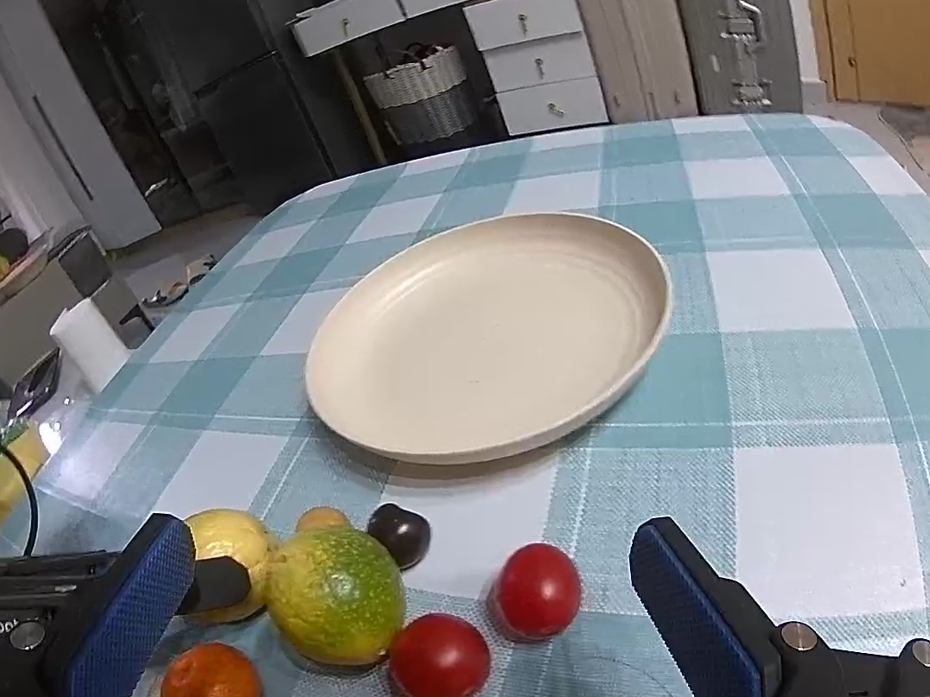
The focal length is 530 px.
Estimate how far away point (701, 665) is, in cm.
7.2
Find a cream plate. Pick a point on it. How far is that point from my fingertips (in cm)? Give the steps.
Where the fingertips would meet: pixel (416, 523), depth ~ 12.9 cm
Cream plate: pixel (485, 342), depth ~ 30.0 cm
Forward = object depth - fingertip depth = 30.0 - 12.9 = 17.1 cm
Right of the fingertips ~ 4.1 cm
Down from the fingertips ~ -5.6 cm
Total distance = sqrt(forward**2 + right**2 + down**2) = sqrt(17.1**2 + 4.1**2 + (-5.6)**2) = 18.5 cm
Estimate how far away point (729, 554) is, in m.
0.163
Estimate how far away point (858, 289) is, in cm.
22.1
